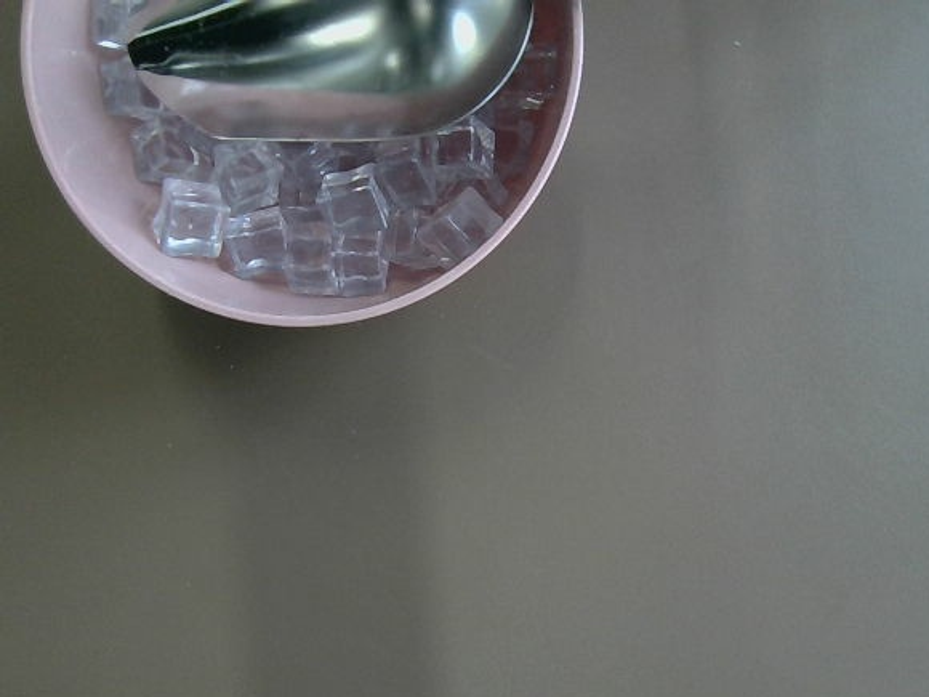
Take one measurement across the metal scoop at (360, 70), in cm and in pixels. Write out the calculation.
Actual size: about 13.8 cm
Edges: (140, 70), (511, 70)
Size in the image = 511 - 140 = 371 px
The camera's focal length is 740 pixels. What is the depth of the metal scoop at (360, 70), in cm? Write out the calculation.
Depth = focal length * actual size / size in the image = 740 * 13.8 / 371 = 27.5 cm
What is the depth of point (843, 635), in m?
0.356
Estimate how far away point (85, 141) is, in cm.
28.0
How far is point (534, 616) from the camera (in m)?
0.359
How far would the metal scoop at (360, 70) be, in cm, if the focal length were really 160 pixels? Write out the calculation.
Depth = focal length * actual size / size in the image = 160 * 13.8 / 371 = 6.0 cm
